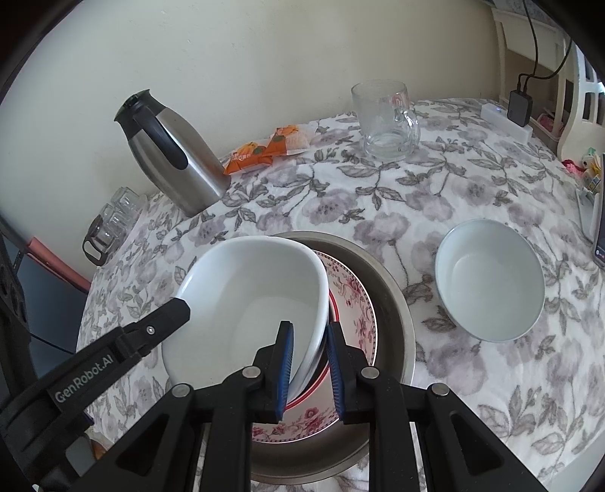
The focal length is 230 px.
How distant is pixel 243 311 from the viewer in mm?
174

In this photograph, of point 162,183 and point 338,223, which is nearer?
point 338,223

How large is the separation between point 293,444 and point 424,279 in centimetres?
20.1

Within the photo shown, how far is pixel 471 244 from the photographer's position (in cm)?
18.2

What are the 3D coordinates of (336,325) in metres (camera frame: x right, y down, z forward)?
(0.015, 0.030, 0.114)

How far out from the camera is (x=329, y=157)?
1.171ft

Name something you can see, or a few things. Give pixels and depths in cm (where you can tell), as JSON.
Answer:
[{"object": "smaller white bowl", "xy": [489, 280], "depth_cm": 17.3}, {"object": "glass mug", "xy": [385, 121]}, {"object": "phone", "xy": [600, 226]}]

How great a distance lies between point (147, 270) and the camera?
38.3 cm

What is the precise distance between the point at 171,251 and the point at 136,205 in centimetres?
34.1

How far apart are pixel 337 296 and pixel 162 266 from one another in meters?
0.344

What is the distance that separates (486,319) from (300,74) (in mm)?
552

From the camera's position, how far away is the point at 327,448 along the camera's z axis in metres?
0.138

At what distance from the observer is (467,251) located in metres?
0.185

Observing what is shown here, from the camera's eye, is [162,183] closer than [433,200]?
No

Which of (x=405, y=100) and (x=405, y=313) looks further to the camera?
(x=405, y=100)

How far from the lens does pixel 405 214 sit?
0.263 meters

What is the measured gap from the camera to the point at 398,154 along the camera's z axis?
30.1 centimetres

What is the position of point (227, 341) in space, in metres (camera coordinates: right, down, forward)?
(-0.061, 0.057, 0.165)
